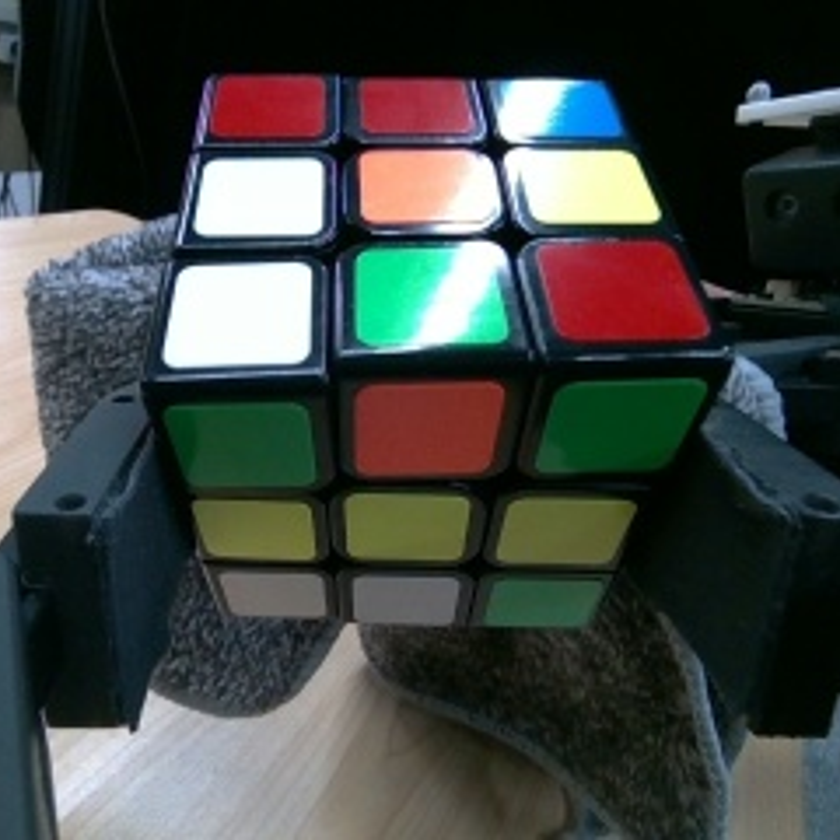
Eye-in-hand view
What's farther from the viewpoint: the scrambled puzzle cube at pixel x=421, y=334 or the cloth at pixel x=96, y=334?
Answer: the cloth
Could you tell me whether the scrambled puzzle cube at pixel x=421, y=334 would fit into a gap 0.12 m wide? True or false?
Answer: true
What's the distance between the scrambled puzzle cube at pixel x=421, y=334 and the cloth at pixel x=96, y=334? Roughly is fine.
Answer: 10 cm
